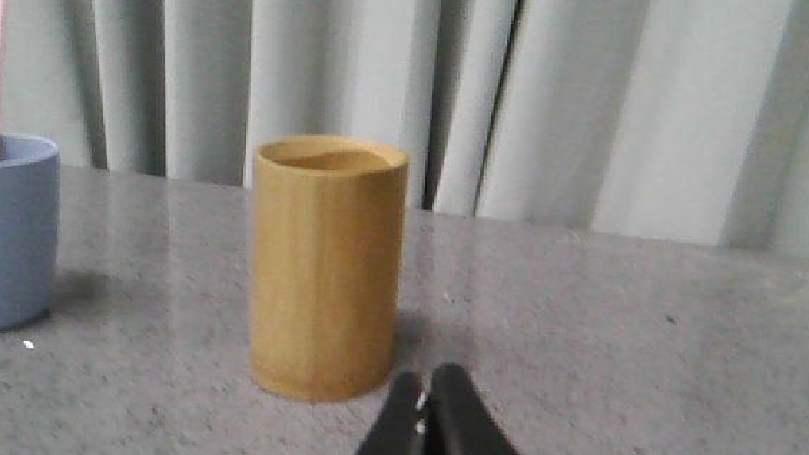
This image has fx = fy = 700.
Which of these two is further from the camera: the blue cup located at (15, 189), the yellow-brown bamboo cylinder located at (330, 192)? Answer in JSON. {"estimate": "blue cup"}
